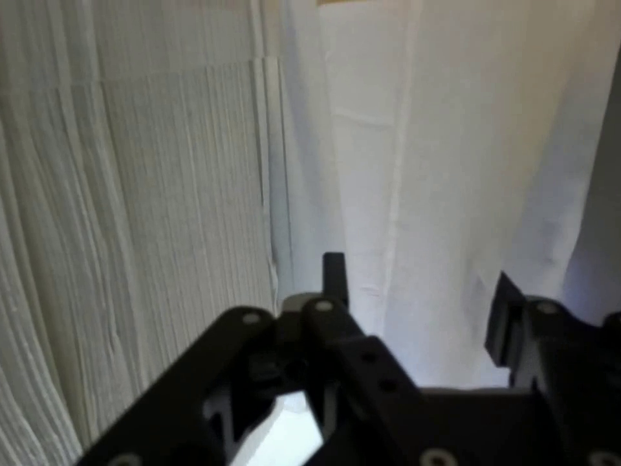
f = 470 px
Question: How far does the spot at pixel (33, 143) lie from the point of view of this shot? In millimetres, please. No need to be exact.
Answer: 120 millimeters.

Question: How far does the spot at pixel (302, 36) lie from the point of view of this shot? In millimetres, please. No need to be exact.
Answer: 214 millimeters.

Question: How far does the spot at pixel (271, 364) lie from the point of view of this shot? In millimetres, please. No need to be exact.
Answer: 116 millimeters.

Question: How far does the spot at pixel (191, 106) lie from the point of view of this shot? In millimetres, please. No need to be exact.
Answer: 181 millimeters.

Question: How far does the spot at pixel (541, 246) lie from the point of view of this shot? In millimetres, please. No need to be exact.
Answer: 203 millimeters.

